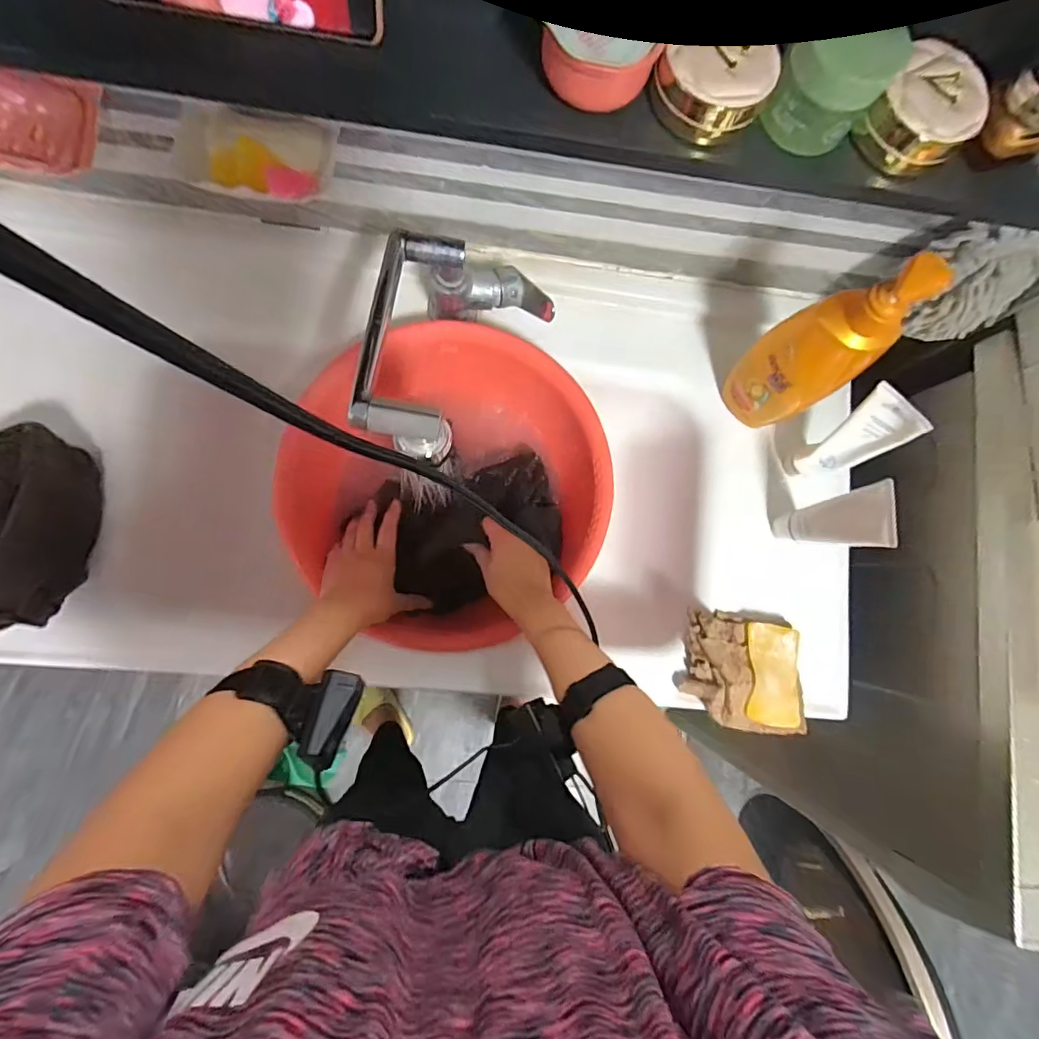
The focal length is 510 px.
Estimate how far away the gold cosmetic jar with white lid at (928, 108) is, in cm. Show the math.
Edge pixels: (967, 54), (882, 175)
Physical size ≈ 9.7 cm
Apparent size = √((967 − 882)² + (175 − 54)²) = 148 px
Depth = focal length × physical size / apparent size = 510 × 9.7 / 148 = 33.4 cm
